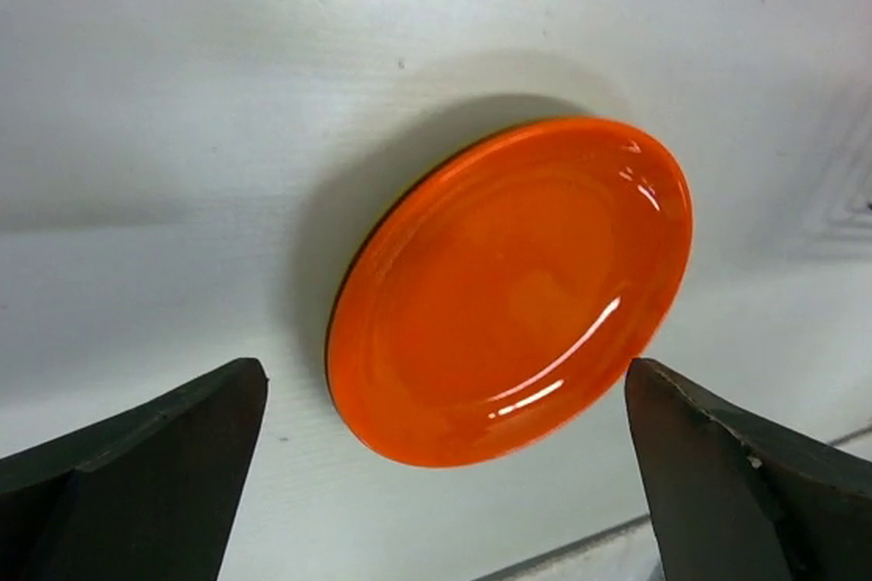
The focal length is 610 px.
[request] what sideways move puts the gripper in line with the orange plate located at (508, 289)?
[reply] 25 millimetres to the right
[request] how far forward along the gripper's axis is the orange plate relative to the finger tips
[reply] Approx. 65 millimetres
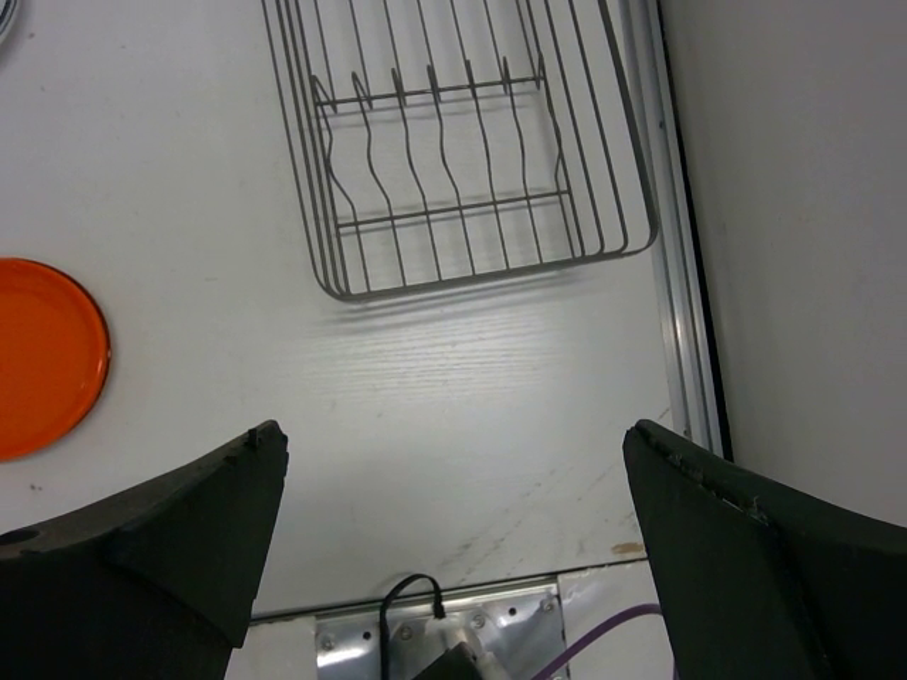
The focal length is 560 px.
[request] what sideways move puts the gripper in line with the rack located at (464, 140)?
[reply] 17 millimetres to the right
[request] how far forward along the gripper's axis is the orange plate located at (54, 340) relative to the finger tips
[reply] Approx. 204 millimetres
